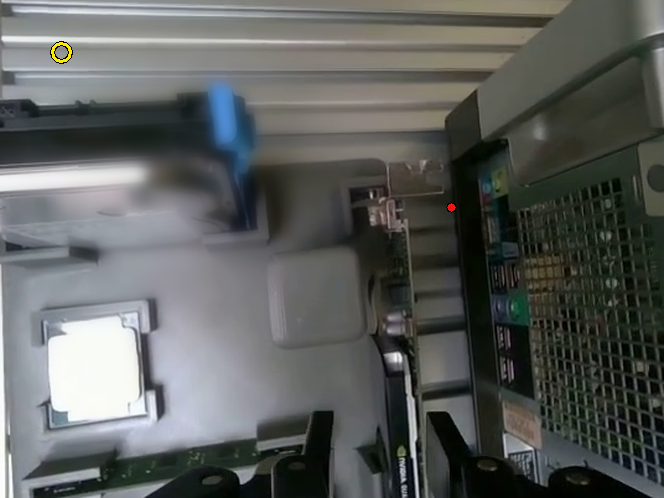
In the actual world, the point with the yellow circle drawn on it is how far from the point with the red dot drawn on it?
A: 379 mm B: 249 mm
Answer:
B
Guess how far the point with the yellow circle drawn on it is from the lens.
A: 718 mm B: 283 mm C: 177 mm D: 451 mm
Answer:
B
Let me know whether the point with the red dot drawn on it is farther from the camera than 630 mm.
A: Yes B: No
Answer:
B
